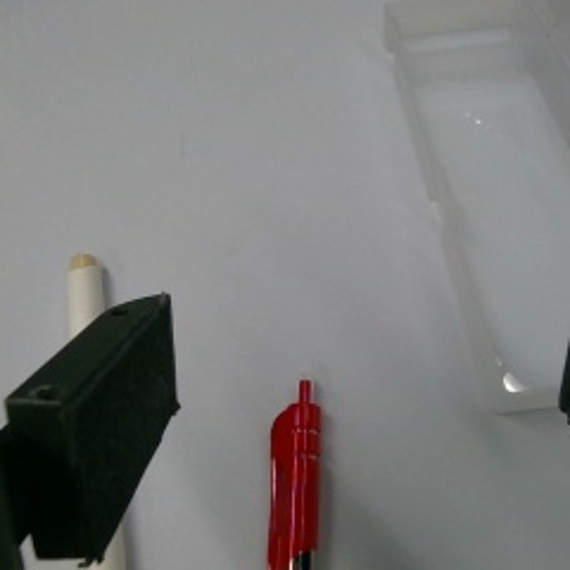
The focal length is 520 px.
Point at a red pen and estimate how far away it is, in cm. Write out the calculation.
Location: (295, 438)
Edge pixels: (270, 474), (318, 475)
Apparent size = sqrt((318 - 270)^2 + (475 - 474)^2) = 48 px
True size: about 1.5 cm
Distance = focal length * true size / apparent size = 520 * 1.5 / 48 = 16.2 cm
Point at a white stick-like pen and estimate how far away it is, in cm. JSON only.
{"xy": [86, 286], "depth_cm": 19.4}
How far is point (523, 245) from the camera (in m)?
0.202
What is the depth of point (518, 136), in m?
0.233
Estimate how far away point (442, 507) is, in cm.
15.6
